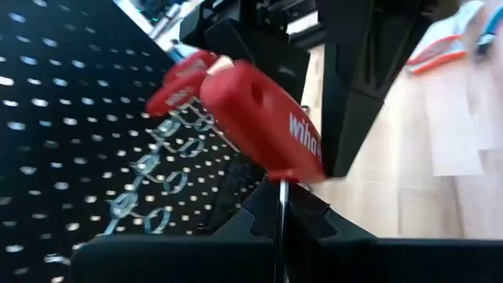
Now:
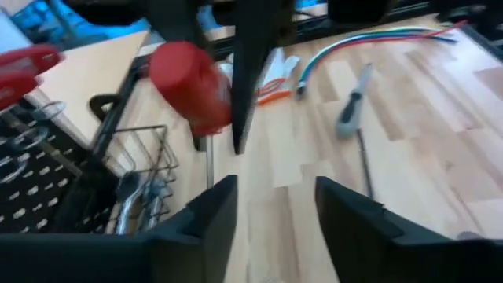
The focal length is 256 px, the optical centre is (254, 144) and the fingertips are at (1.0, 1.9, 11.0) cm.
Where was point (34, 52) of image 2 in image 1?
[203, 54]
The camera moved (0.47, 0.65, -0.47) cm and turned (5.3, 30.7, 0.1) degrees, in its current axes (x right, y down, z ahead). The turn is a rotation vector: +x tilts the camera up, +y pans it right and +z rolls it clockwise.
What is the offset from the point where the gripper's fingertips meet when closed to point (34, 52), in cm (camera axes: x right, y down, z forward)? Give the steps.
Same point in image 1: (203, 54)
Lens distortion: small
Corrected for the turn = (203, 54) rotated by (-5.3, -30.7, -0.1) degrees = (29, 57)
Parallax in x = 29 - 34 = -5 px, too small to triangulate
Estimated depth ≈ 22.9 cm
Right of the camera ≈ -20.0 cm
Down from the camera ≈ -8.4 cm
Offset = (right, down, depth) - fingertips = (-20.0, -8.4, 22.9) - (1.0, 1.9, 11.0) = (-21.0, -10.3, 11.9) cm
Between the fingers? no
